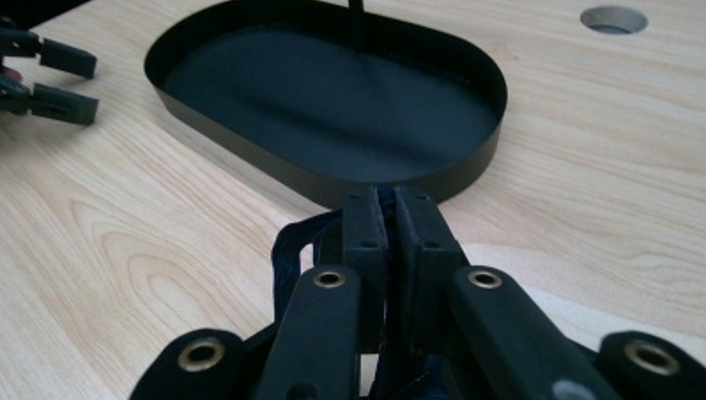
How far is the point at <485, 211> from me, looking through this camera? 21.3 centimeters
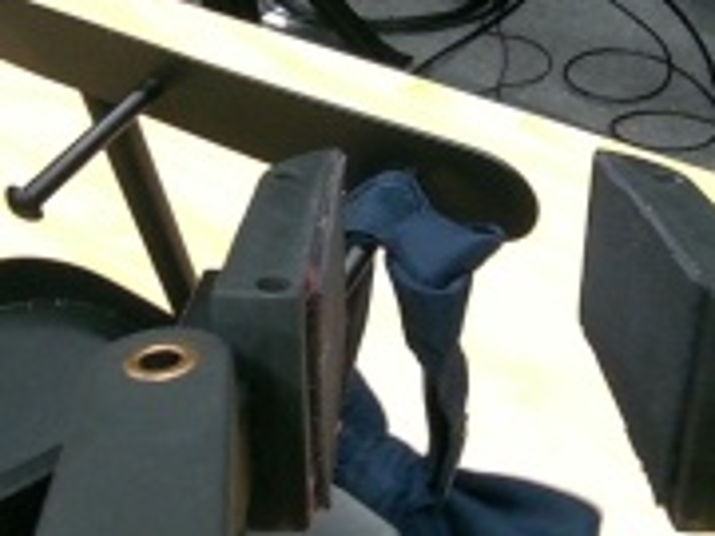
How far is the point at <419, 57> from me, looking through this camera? 157.8 centimeters
